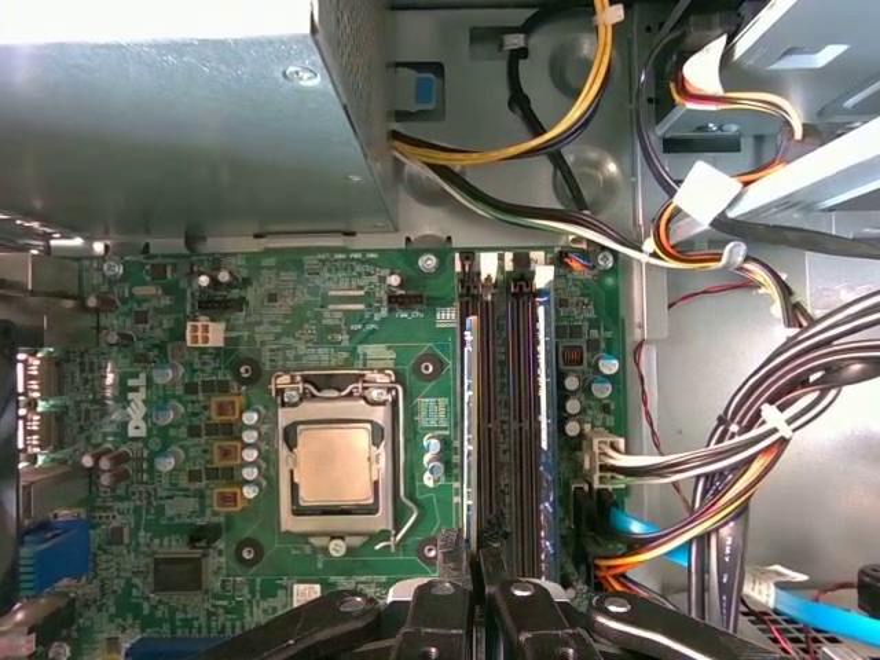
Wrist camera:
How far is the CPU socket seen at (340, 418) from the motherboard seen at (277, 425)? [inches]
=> Just about 1 in.
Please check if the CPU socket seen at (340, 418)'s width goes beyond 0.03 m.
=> yes
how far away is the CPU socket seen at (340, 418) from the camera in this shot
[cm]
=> Roughly 22 cm.
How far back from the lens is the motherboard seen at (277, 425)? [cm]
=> Approximately 23 cm.
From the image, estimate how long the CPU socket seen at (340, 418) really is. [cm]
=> It's 7 cm long.
